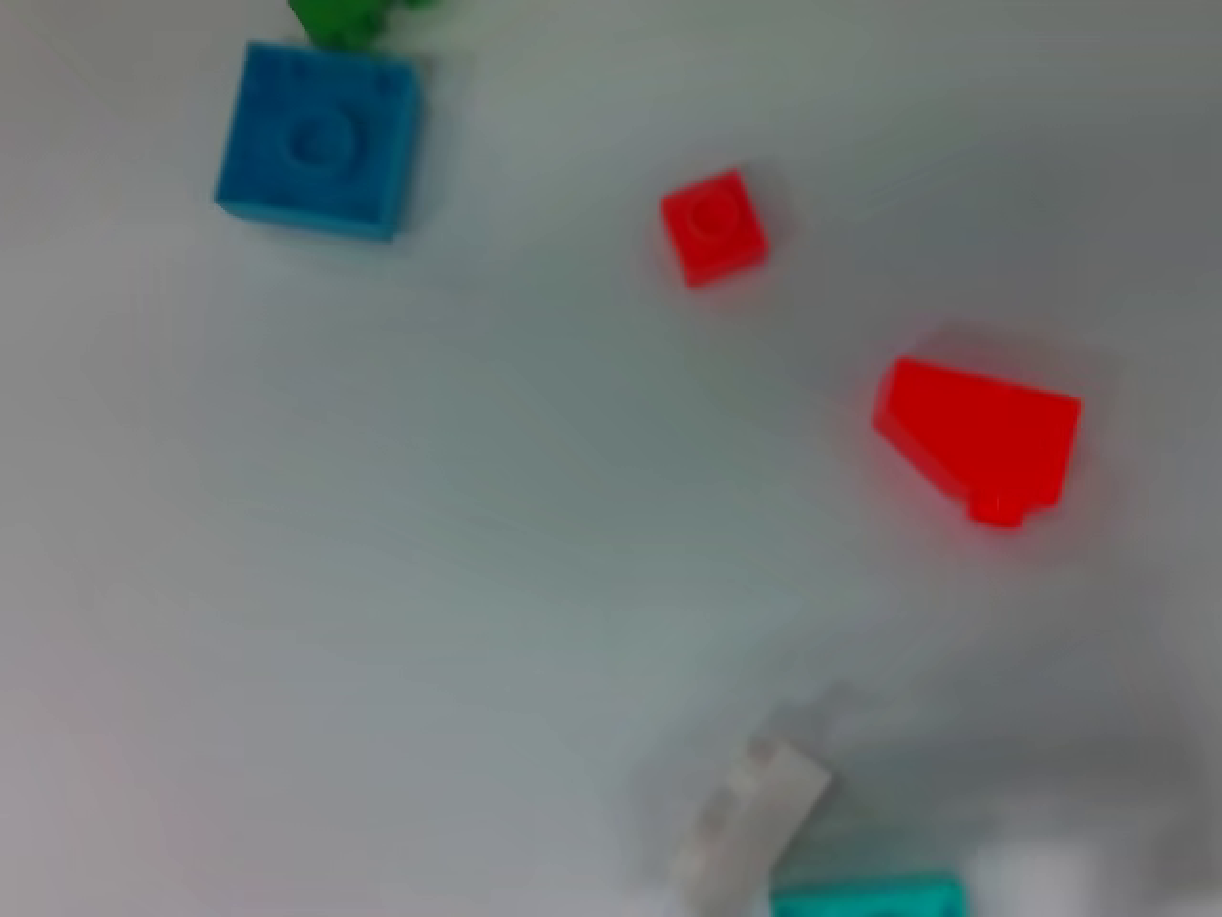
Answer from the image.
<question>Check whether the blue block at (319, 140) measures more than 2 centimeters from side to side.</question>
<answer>yep</answer>
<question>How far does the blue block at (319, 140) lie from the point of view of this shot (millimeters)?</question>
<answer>219 millimeters</answer>
